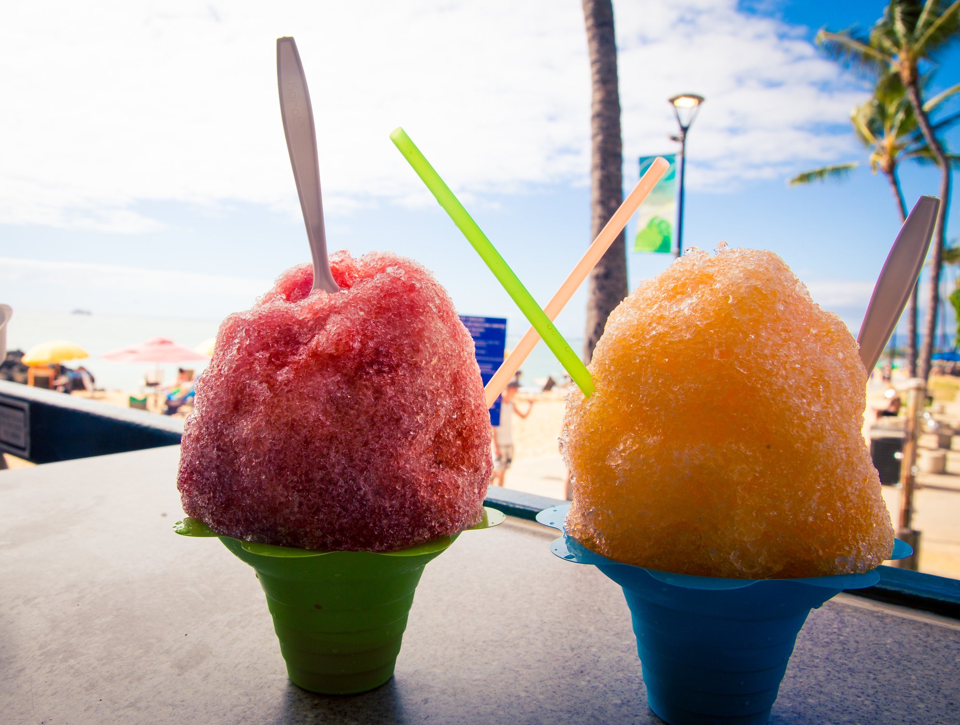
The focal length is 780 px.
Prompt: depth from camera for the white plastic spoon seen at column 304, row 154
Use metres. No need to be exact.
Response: The camera is 0.28 metres from the white plastic spoon seen at column 304, row 154.

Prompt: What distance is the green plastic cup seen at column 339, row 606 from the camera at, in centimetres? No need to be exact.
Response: It's 29 centimetres away.

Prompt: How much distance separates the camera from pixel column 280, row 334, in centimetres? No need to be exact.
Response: Its depth is about 29 centimetres.

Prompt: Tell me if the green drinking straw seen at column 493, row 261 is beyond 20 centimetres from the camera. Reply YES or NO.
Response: YES

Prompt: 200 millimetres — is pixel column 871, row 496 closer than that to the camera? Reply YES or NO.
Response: NO

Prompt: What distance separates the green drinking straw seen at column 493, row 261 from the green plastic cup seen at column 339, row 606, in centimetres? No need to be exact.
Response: Close to 14 centimetres.

